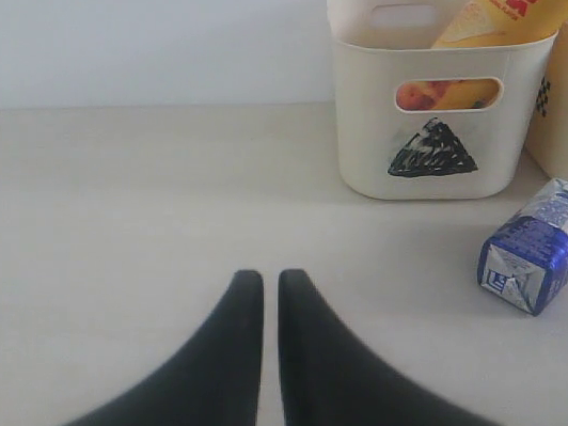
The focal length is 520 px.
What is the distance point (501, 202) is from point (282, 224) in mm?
199

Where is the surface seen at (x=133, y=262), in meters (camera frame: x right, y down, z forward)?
(-0.123, 0.040, 0.431)

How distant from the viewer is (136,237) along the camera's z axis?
0.460 metres

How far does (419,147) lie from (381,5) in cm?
24.0

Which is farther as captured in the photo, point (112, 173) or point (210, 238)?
point (112, 173)

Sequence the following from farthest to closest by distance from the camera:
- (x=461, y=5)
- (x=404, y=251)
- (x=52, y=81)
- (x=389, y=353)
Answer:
(x=52, y=81), (x=461, y=5), (x=404, y=251), (x=389, y=353)

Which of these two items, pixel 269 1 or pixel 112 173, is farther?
pixel 269 1

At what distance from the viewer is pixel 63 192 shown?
52.7cm

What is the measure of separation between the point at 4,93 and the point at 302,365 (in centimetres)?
74.5

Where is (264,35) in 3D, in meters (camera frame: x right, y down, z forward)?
(-0.024, -0.217, 0.634)

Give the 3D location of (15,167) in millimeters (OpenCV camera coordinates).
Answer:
(-295, -51, 574)

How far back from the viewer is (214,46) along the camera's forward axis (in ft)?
2.115

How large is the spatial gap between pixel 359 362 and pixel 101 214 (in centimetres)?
45.3

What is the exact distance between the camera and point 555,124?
0.465 meters

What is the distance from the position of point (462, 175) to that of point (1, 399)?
1.277 feet

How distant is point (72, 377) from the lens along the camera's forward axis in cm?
34.1

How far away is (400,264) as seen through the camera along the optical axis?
0.417 metres

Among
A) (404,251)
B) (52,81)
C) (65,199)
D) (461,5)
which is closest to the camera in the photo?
(404,251)

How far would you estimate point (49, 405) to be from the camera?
0.324 m

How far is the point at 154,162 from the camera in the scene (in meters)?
0.570

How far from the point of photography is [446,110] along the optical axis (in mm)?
421

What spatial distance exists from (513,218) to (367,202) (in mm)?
142
